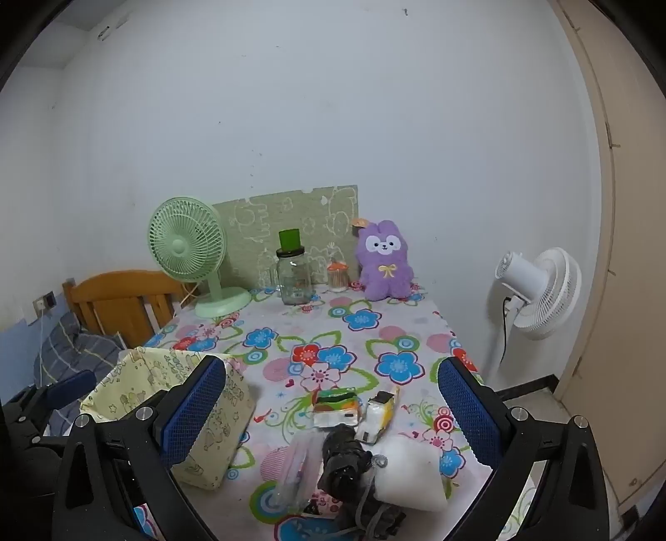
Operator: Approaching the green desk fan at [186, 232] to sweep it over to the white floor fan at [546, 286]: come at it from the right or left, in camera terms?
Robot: left
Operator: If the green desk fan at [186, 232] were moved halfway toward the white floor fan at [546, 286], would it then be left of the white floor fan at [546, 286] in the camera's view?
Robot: yes
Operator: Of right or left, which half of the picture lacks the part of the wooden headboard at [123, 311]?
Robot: right
